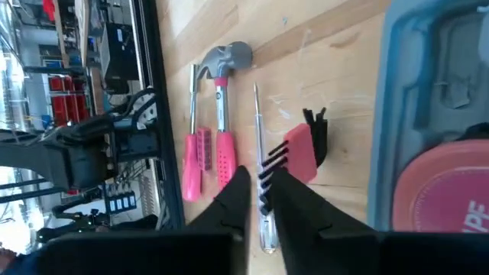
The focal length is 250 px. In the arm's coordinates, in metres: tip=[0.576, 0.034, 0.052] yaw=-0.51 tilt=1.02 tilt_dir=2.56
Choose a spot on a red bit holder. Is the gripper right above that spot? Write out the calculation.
Red bit holder: pixel (300, 155)
Spot straight below the gripper: (317, 163)
Gap right in the picture ≈ -0.001 m
Gap up in the picture ≈ 0.006 m
Picture right, in the arm's axes = (cos(yaw), sin(yaw)) = (cos(-0.51), sin(-0.51)) = (0.873, -0.488)
Picture up, in the arm's axes = (-sin(yaw), cos(yaw)) = (0.488, 0.873)
Move = gap right · picture right + gap up · picture up = -0.001 · (0.873, -0.488) + 0.006 · (0.488, 0.873) = (0.002, 0.006) m
Goal = tip + move = (0.576, 0.034) + (0.002, 0.006) = (0.578, 0.040) m
Distance to move = √(0.002² + 0.006²) = 0.006 m
Lined up (within 0.02 m)? 0.006 < 0.02, so yes
